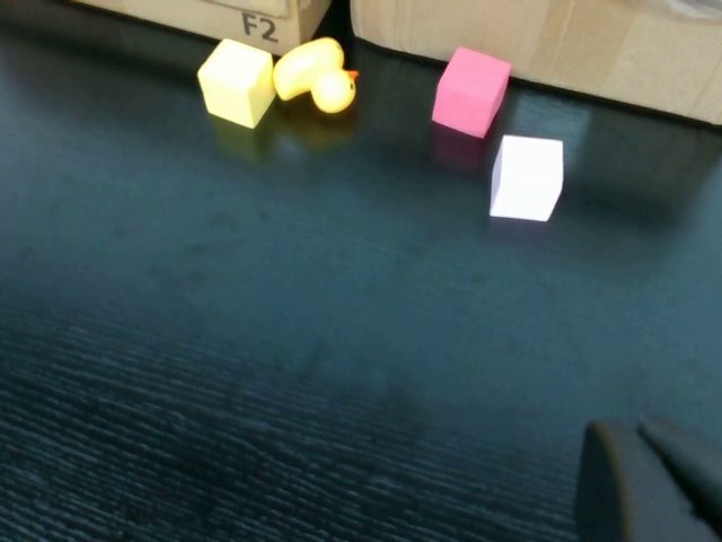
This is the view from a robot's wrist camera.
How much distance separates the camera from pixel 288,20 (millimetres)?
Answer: 473 millimetres
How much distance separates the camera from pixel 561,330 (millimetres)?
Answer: 398 millimetres
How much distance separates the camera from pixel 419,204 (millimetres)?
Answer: 438 millimetres
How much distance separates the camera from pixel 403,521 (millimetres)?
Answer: 347 millimetres
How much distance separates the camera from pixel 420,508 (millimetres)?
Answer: 350 millimetres
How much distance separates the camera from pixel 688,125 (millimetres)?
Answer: 476 millimetres
